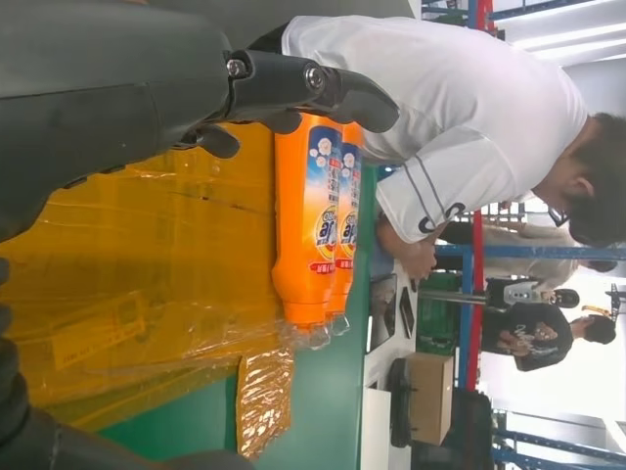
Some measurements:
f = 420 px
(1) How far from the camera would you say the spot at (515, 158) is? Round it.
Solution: It's 71 cm away.
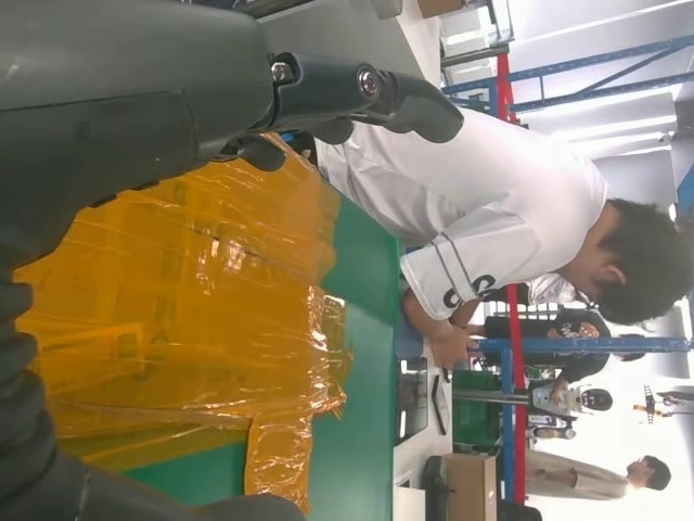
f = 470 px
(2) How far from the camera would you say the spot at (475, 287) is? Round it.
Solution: It's 81 cm away.
